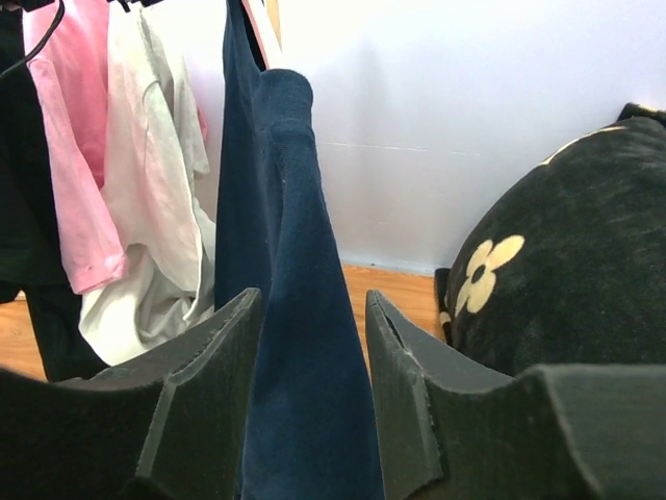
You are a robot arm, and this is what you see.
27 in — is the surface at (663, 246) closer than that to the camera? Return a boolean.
true
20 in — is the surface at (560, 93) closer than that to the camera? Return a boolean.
false
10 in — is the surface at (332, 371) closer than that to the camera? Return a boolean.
true
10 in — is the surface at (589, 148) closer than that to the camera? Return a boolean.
false
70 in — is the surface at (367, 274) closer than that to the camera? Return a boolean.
true
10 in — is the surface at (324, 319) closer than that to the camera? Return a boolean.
true
